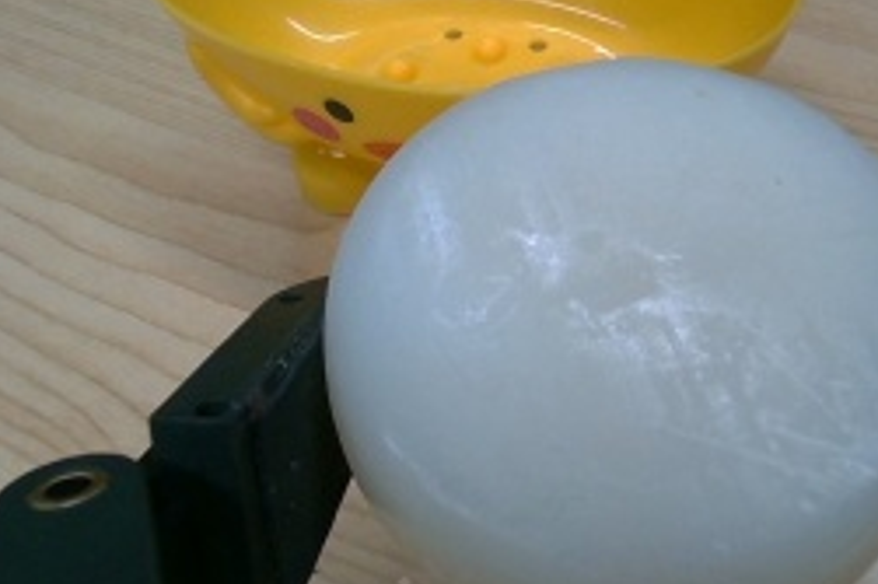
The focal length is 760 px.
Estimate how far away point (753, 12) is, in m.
0.146
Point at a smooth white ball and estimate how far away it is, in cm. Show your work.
Pixel: (641, 323)
Edges: (423, 133), (861, 571)
Size in the image = √((861 - 423)² + (571 - 133)²) = 619 px
Physical size ≈ 5.7 cm
Depth = focal length · physical size / size in the image = 760 · 5.7 / 619 = 7.0 cm
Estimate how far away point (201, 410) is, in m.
0.068
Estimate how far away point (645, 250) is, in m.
0.068
